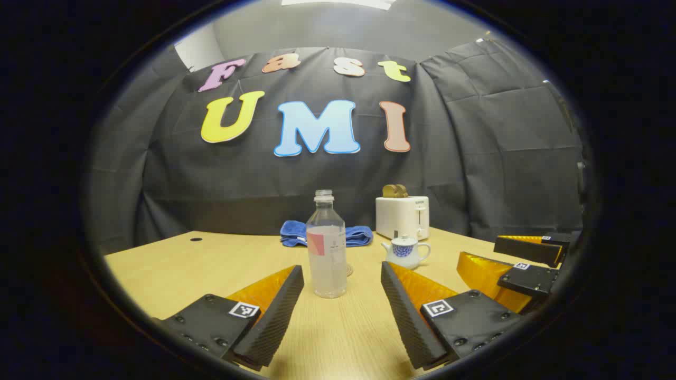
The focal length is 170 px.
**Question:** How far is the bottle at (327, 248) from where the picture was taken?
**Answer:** 24.3 cm

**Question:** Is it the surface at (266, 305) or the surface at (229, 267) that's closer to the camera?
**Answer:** the surface at (266, 305)

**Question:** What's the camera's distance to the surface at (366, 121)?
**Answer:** 72.5 cm

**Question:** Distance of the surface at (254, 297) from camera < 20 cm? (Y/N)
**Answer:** Y

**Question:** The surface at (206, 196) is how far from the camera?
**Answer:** 65.5 cm

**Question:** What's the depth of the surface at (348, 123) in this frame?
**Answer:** 70.5 cm

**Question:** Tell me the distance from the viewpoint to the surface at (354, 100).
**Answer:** 72.2 cm

